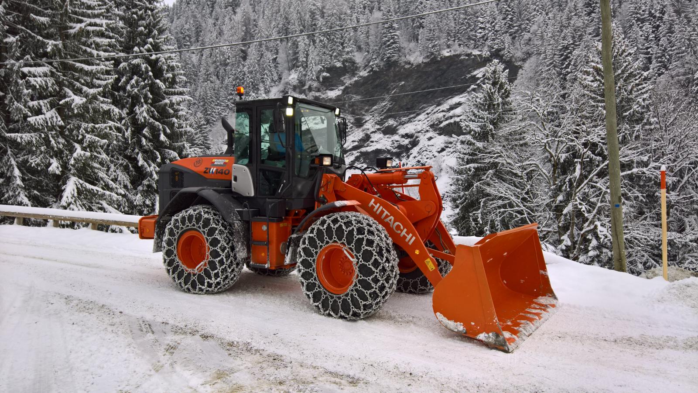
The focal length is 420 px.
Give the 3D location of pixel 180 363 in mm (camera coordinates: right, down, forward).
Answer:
(-1378, 1367, 3436)

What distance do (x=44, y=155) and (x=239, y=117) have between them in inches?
485

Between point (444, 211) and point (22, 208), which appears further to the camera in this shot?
point (444, 211)

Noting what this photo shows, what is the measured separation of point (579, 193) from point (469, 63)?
5295cm

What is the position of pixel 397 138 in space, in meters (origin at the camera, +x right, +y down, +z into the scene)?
(6.31, -7.63, 54.91)

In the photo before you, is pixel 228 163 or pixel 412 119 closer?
pixel 228 163

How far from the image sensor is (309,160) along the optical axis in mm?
5395

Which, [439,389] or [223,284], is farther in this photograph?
[223,284]

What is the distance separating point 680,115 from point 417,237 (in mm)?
19110

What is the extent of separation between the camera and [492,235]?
5000 millimetres

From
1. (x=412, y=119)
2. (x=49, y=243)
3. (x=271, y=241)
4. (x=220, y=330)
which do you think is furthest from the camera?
(x=412, y=119)

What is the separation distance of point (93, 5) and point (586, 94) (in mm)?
18527

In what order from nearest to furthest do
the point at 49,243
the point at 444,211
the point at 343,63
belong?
the point at 49,243
the point at 444,211
the point at 343,63

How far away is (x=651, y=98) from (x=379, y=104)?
4523cm

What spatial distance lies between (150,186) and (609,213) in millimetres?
18033

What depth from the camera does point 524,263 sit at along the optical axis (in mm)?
5266

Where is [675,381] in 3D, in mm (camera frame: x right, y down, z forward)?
(2494, 1413, 3207)

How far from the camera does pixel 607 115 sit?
7.22 meters

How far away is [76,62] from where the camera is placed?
14.7 meters

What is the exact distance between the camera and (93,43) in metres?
15.2

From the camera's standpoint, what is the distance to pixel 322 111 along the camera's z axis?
5.68 metres

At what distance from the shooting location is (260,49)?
72.7 metres

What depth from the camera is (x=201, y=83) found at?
66438 millimetres
